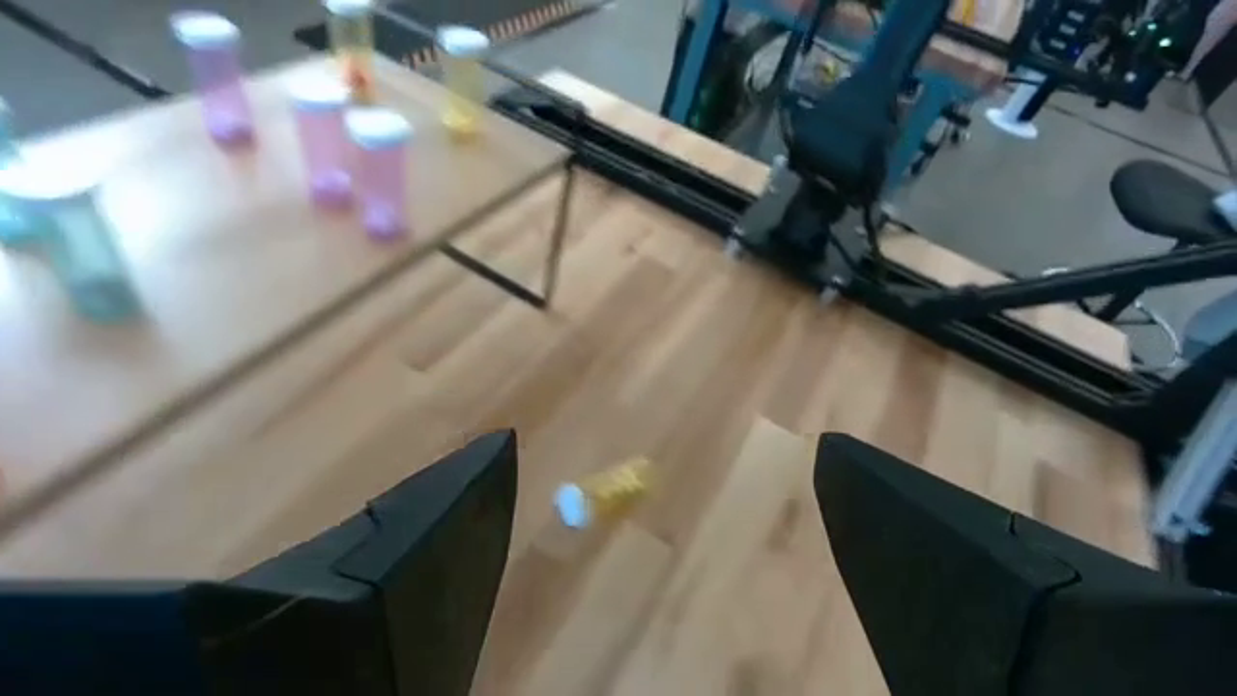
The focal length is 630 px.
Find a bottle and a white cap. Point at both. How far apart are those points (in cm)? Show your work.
Bottle: at (207, 35), depth ≈ 31.9 cm
White cap: at (379, 128), depth ≈ 29.0 cm
Offset in the image plane ≈ 11.6 cm
Depth offset = 31.9 - 29.0 = 2.9 cm
Straight-line distance = √(offset in the image plane² + depth offset²) = √(11.6² + 2.9²) = 12.0 cm
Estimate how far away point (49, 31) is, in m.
2.158
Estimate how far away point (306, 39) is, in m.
2.486
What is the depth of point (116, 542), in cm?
33.7
